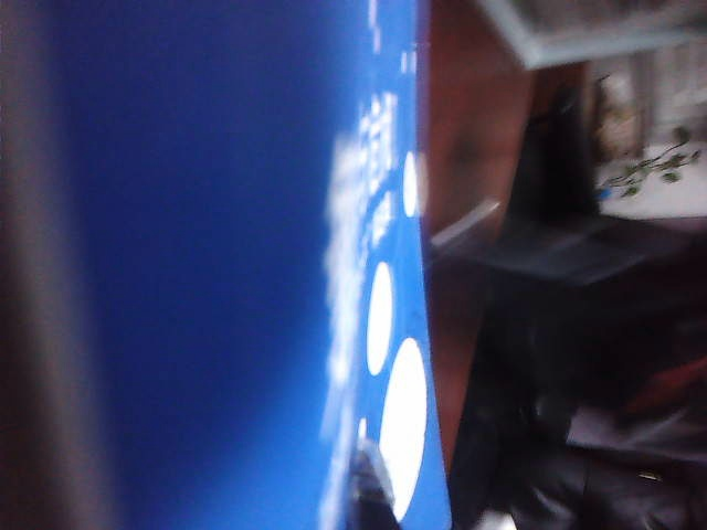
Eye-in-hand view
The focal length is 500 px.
> Range to the spot at pixel <460, 73>?
A) 186.0 centimeters B) 98.4 centimeters C) 52.1 centimeters D) 27.6 centimeters
D)
